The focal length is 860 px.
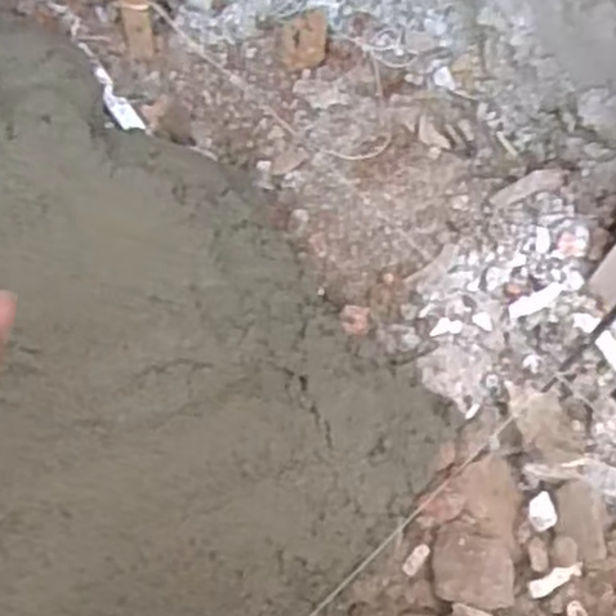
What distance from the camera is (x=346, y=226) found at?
70.3 centimetres

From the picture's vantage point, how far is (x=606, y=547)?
0.598 metres

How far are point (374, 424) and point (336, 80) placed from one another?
0.334m

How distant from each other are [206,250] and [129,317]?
78 mm

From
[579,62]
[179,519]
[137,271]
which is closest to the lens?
[179,519]

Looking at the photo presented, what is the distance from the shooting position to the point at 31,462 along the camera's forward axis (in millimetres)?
578

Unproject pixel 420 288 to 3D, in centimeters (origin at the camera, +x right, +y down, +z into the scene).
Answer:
(8.8, -1.6, 67.6)

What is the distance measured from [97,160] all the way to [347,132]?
0.688 ft

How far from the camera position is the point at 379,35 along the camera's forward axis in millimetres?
782

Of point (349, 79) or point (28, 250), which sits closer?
point (28, 250)

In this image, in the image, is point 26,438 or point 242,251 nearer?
point 26,438

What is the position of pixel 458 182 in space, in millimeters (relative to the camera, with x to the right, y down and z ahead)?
(126, -106, 725)

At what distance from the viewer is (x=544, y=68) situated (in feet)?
2.448

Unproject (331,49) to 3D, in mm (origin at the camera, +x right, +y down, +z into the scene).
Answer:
(22, -235, 781)

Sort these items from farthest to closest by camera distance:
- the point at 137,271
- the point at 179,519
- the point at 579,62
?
the point at 579,62, the point at 137,271, the point at 179,519

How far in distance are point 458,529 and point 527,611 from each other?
71mm

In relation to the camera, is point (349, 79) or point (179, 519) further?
point (349, 79)

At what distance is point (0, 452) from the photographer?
0.582m

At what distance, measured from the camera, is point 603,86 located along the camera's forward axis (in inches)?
27.84

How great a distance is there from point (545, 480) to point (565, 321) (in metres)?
0.137

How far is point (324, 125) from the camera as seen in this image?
0.737 meters

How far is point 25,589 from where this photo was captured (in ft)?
1.766

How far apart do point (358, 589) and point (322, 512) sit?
0.063m
